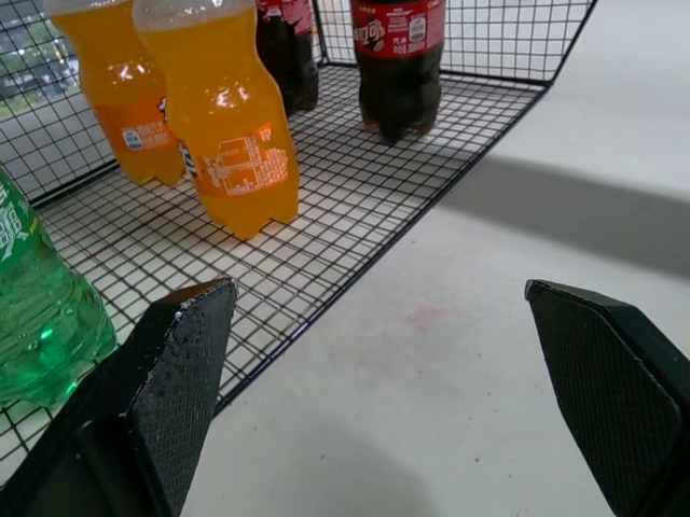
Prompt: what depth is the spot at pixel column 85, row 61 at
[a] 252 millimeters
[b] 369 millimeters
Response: a

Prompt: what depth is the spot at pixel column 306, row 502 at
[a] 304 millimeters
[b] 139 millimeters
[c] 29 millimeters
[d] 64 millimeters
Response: b

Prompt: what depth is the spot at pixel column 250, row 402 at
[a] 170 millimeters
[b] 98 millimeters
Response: a

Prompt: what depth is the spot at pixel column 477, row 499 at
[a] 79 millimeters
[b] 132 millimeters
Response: b

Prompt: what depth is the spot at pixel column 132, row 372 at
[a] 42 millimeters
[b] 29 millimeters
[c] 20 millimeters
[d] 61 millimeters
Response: d

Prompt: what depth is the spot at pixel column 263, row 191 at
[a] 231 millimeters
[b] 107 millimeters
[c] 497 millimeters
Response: a

